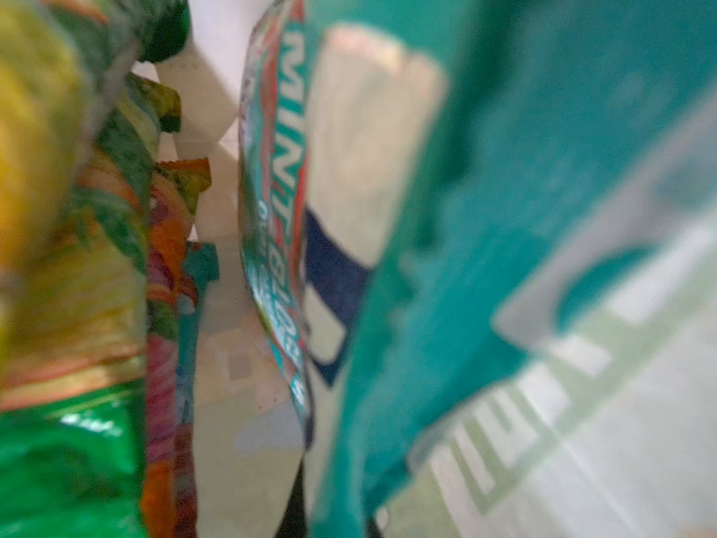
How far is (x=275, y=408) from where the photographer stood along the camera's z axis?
0.470ft

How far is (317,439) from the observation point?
2.20 inches

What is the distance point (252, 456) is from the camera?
0.134m

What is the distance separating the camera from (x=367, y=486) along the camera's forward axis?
0.062m

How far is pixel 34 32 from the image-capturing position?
4.7 cm

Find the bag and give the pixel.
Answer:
(277, 186)

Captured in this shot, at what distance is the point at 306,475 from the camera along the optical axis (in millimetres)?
70

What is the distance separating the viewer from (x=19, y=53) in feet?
0.147

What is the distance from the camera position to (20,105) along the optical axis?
4.4 centimetres
